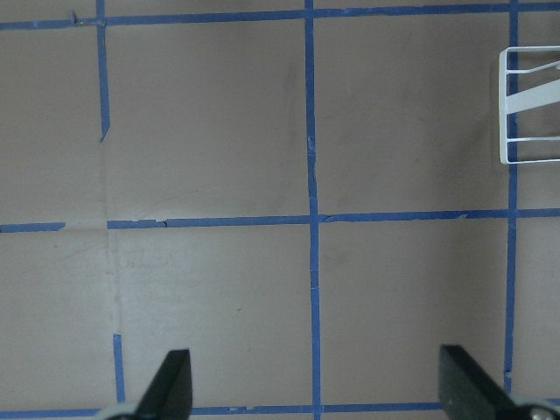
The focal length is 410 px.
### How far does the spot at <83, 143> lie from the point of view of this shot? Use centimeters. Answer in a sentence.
Looking through the camera, the spot at <83, 143> is about 48.2 centimeters away.

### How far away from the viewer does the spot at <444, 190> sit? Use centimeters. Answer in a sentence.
From the lens, the spot at <444, 190> is about 48.3 centimeters away.

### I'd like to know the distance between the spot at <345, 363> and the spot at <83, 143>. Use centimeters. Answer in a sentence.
A string stretched from the spot at <345, 363> to the spot at <83, 143> would measure 41.4 centimeters.

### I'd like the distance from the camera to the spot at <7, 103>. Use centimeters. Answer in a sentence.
The distance between the lens and the spot at <7, 103> is 47.9 centimeters.

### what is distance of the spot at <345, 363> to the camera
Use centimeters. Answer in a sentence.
The camera sees the spot at <345, 363> at a depth of 50.4 centimeters.

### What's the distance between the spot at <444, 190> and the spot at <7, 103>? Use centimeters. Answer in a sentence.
In the real scene, the spot at <444, 190> and the spot at <7, 103> are separated by 52.7 centimeters, point to point.

